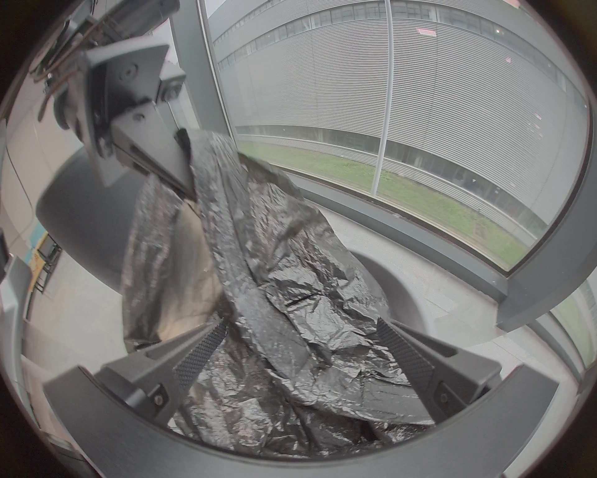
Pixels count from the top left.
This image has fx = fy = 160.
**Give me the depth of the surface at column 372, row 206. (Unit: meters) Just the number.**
0.486

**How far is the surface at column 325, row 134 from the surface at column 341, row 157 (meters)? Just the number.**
0.095

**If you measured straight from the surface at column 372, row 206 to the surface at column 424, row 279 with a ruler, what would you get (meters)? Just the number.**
0.270

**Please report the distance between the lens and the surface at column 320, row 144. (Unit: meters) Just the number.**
0.511

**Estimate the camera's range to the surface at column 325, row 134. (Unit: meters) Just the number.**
0.474

